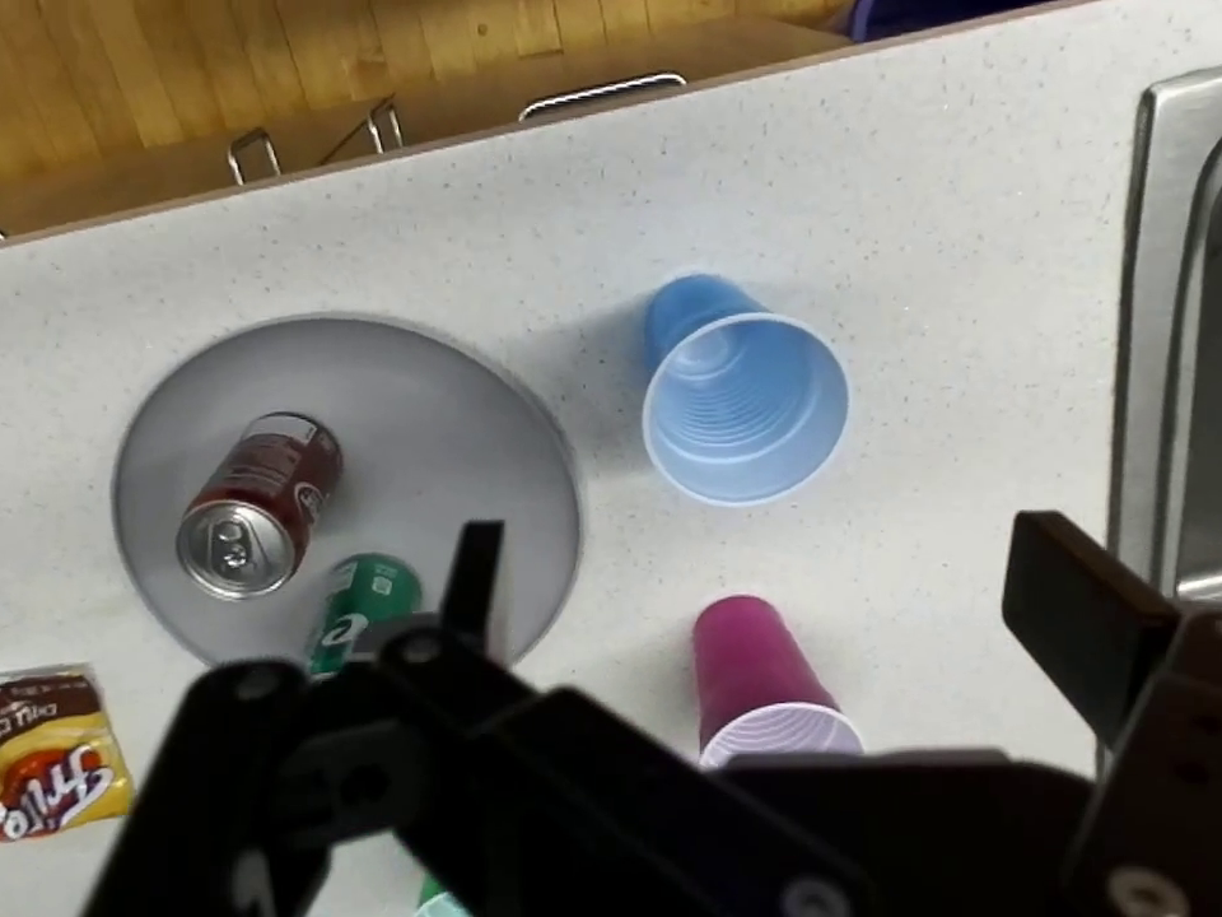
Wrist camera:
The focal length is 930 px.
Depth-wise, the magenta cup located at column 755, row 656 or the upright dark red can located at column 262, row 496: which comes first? The upright dark red can.
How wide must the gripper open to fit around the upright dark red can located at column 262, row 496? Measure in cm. 5.4 cm.
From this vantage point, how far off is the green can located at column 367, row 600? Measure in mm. 512 mm.
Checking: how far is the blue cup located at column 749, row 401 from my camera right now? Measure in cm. 47.5 cm.
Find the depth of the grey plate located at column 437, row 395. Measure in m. 0.510 m.
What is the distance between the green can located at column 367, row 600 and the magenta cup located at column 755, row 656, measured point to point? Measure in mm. 219 mm.
